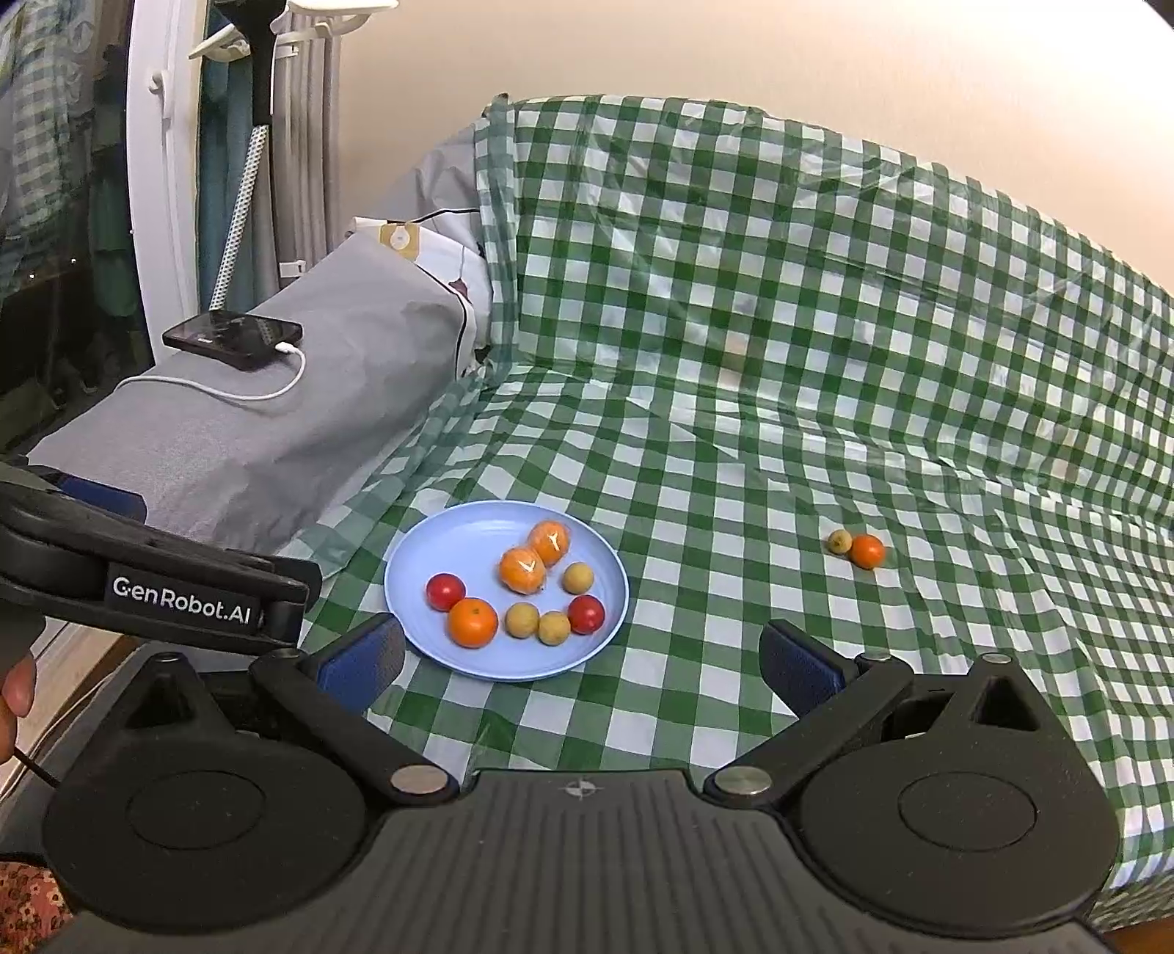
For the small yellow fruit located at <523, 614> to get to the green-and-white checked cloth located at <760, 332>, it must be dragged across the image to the right.
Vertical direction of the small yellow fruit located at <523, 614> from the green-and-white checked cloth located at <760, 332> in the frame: down
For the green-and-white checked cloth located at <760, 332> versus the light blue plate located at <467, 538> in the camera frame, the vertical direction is up.
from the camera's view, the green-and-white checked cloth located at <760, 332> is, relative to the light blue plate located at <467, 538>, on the right.
